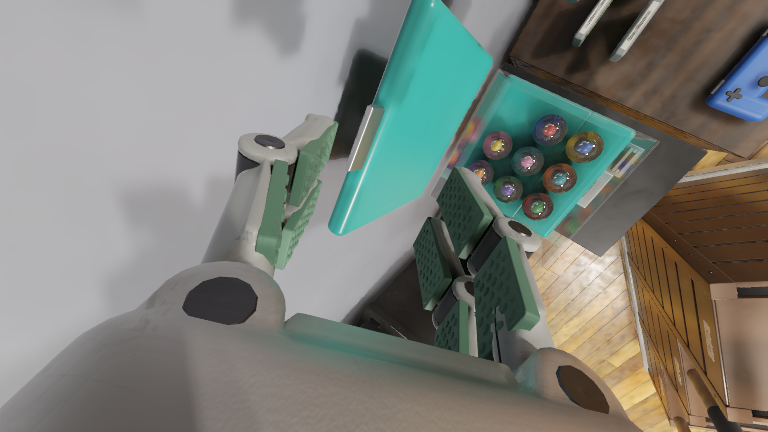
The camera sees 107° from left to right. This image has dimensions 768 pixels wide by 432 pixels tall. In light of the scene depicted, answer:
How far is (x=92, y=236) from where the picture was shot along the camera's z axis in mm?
152

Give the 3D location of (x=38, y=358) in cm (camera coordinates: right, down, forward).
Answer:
(-19.9, 8.2, 16.5)

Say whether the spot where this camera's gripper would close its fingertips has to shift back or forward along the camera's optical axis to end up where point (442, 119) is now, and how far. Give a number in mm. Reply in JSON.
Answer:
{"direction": "forward", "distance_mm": 160}

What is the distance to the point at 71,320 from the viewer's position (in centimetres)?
16.8

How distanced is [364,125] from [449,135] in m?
0.180

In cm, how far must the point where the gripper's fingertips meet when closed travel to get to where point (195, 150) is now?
12.4

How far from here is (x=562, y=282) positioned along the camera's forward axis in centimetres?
135.7

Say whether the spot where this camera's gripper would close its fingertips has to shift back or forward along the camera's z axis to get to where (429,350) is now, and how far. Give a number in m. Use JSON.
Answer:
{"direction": "back", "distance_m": 0.083}

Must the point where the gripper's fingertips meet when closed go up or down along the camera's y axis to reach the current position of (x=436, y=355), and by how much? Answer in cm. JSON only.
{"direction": "down", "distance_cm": 2.7}

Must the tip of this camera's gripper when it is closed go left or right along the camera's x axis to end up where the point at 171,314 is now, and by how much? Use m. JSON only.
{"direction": "left", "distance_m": 0.022}

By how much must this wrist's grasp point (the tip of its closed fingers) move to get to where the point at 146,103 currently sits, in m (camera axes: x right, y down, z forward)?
(-0.112, -0.050, 0.009)

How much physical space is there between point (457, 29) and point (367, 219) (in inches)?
6.72

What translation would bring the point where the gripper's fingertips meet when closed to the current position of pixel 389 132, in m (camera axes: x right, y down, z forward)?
(0.006, -0.057, 0.082)

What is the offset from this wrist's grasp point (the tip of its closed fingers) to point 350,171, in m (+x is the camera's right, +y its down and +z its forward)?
(-0.023, -0.028, 0.082)

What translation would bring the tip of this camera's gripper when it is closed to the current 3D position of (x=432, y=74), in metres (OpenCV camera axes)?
(0.038, -0.101, 0.084)

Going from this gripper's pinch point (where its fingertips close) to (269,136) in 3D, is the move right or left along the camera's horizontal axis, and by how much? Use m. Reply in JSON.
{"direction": "left", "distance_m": 0.031}

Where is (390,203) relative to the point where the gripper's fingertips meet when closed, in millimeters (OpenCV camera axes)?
(9, -9, 180)

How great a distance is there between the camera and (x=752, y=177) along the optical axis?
81.0cm

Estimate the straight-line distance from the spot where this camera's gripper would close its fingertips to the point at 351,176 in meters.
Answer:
0.104

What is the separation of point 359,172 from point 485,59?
187mm
